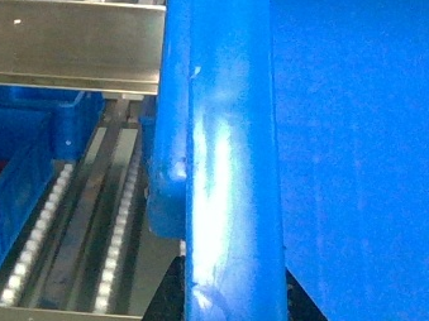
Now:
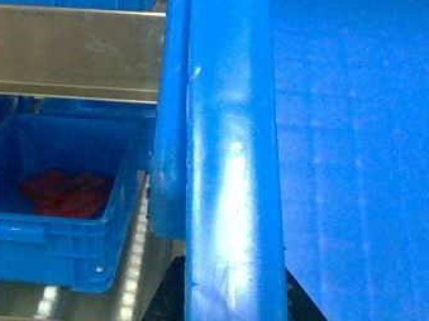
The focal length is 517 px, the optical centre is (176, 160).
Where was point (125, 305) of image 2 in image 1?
[10, 287]
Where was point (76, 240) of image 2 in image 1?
out of view
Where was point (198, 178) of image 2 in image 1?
moved
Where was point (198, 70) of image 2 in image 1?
moved
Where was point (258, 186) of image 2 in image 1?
moved
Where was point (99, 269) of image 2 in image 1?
out of view
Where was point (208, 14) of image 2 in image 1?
moved
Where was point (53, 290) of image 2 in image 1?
out of view
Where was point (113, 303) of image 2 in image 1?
out of view
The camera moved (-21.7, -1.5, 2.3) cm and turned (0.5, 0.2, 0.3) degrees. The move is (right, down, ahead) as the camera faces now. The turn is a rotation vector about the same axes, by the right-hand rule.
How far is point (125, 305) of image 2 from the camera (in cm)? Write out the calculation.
Same point in image 1: (10, 287)
Lens distortion: small
Corrected for the turn = (10, 287) rotated by (-0.5, -0.2, -0.3) degrees = (8, 293)
Shift in x = 8 - 125 = -117 px
Pixels from centre = 8 - 176 = -168 px
Depth = (focal length × move right - pixels from centre × move ahead) / shift = (517 × (-21.7) - (-168) × 2.3) / (-117) = (-11218.9 - (-386.4)) / (-117) = -10832.5 / (-117) = 92.6 cm
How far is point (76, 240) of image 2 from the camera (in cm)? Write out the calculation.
Same point in image 1: out of view, so can't triangulate
Estimated depth ≈ 87.8 cm
